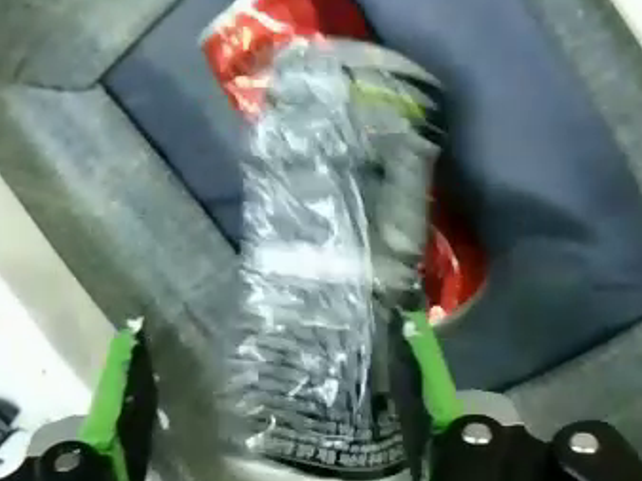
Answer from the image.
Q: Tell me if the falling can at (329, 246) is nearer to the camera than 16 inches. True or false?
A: True
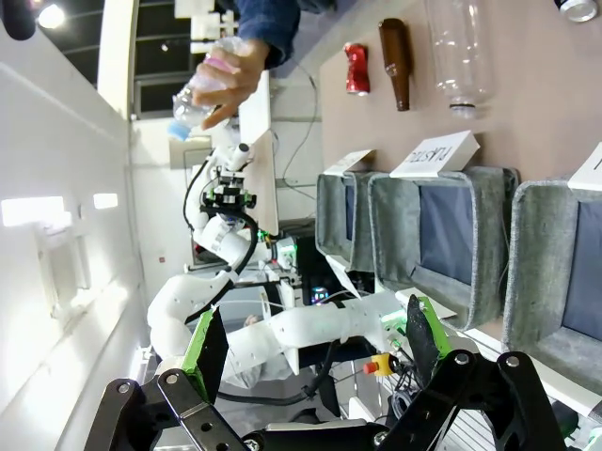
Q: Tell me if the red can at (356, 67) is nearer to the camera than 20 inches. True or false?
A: False
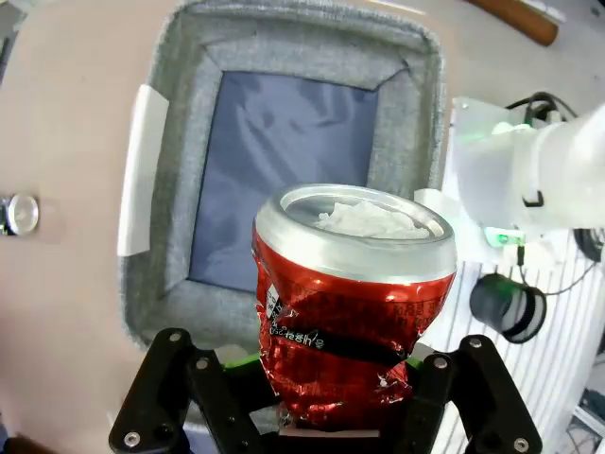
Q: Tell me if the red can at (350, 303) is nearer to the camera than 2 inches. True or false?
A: False
